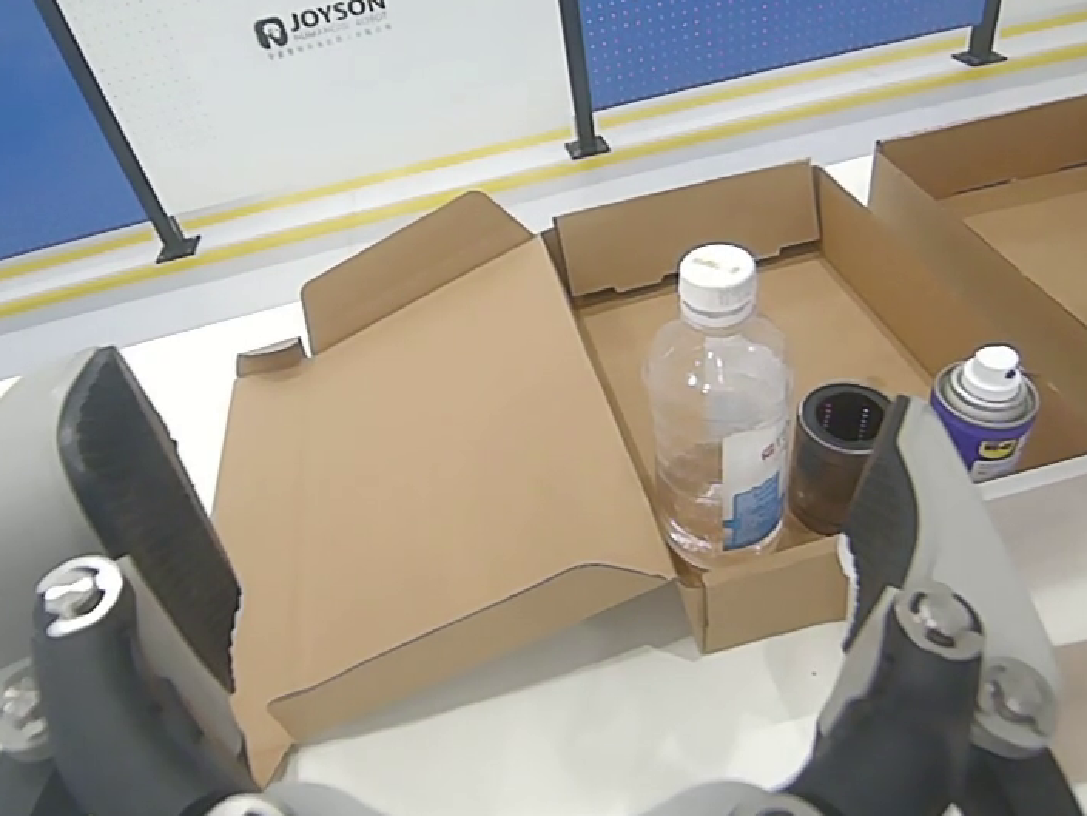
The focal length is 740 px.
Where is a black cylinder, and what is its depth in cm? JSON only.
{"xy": [834, 475], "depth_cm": 36.6}
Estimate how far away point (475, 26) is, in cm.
229.4
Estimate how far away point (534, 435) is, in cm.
41.6
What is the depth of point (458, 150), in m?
2.54
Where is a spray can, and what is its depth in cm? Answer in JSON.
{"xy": [984, 414], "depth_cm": 32.3}
